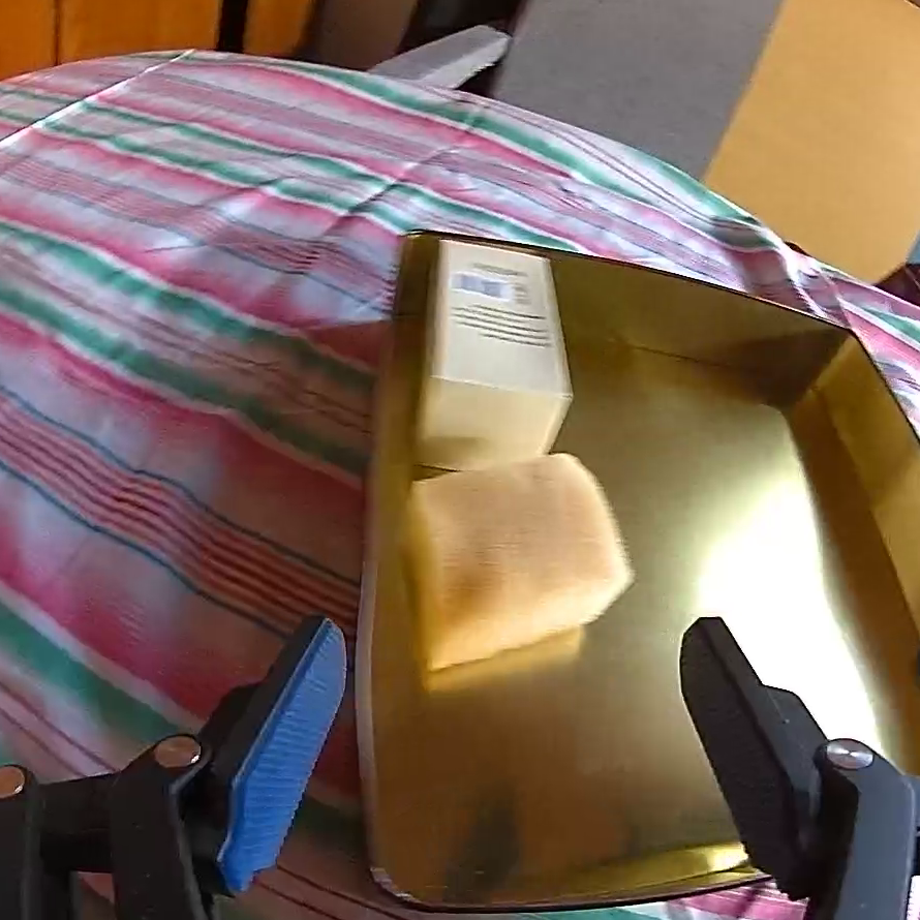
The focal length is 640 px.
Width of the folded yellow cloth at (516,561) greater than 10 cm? no
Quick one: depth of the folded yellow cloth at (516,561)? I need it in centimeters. 19.3 cm from the camera.
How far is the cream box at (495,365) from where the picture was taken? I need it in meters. 0.229 m from the camera.
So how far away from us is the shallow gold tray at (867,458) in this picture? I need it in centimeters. That's 31.7 cm.
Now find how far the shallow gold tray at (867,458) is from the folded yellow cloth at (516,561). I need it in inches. They're about 9.3 in apart.
